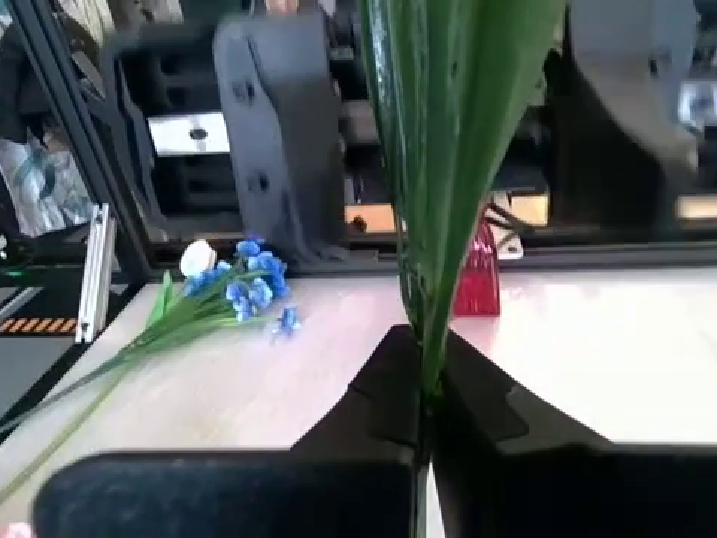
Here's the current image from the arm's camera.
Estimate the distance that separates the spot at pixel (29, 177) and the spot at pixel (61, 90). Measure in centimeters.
243.8 centimeters
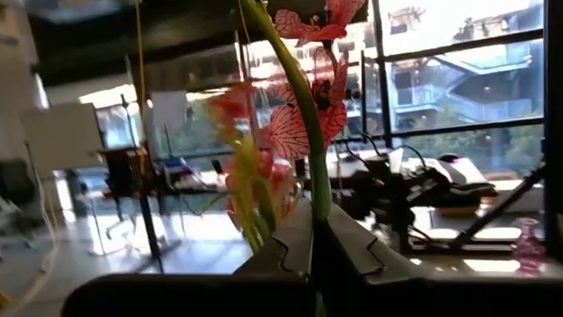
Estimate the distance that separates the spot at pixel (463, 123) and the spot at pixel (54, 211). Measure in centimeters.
489.2 centimeters
